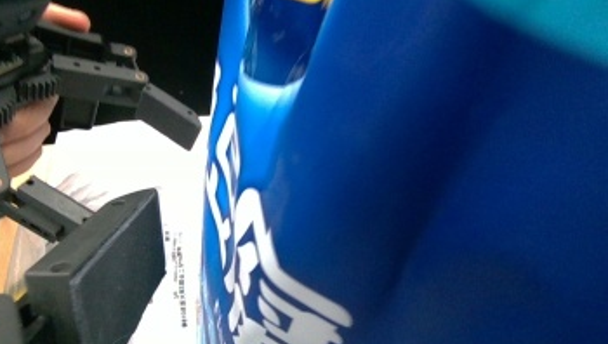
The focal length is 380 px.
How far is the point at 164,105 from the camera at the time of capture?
8.42 inches

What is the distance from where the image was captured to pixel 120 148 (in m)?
0.30

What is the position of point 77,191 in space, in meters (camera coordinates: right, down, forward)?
(-0.146, 0.013, 0.234)

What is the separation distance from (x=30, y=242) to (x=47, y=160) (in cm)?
11.6

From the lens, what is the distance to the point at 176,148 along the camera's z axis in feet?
0.95

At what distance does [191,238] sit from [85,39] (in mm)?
133

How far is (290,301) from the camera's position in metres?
0.07

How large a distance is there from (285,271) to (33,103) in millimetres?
188

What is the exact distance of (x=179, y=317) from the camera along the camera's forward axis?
0.21m

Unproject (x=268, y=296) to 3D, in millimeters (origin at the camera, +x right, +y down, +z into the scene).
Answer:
(-6, 22, 68)

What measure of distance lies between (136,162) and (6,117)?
0.377ft

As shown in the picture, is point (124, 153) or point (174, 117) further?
point (124, 153)

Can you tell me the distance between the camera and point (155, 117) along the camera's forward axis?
21.9 centimetres

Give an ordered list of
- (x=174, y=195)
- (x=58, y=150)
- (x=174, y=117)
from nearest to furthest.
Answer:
(x=174, y=117)
(x=174, y=195)
(x=58, y=150)

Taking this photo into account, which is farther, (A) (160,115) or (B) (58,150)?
(B) (58,150)

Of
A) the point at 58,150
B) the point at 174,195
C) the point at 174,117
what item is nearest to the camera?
the point at 174,117

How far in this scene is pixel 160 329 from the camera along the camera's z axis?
20.3 centimetres

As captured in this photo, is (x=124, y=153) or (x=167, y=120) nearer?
(x=167, y=120)

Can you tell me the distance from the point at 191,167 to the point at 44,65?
4.52 inches

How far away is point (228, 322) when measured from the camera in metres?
0.09

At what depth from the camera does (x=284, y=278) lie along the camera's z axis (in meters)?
0.06

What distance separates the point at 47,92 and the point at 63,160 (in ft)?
0.43

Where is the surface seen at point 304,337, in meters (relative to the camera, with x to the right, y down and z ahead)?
(0.000, 0.030, 0.067)
